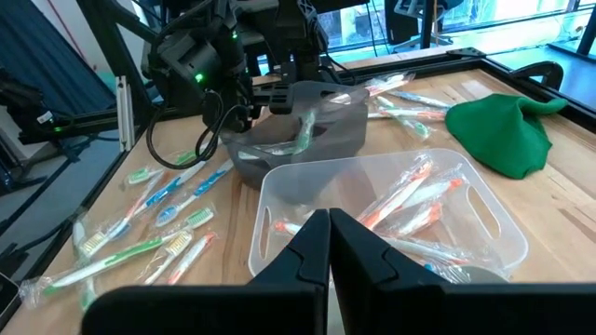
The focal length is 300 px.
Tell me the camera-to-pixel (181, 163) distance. Roughly 19.4 inches.
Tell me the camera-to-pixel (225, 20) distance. Roughly 14.2 inches.
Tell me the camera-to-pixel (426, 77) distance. Roughly 25.6 inches.
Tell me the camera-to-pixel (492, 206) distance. Roughly 9.5 inches.
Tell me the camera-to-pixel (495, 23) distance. Roughly 146.8 inches.
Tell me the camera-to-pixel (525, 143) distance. Roughly 14.8 inches.
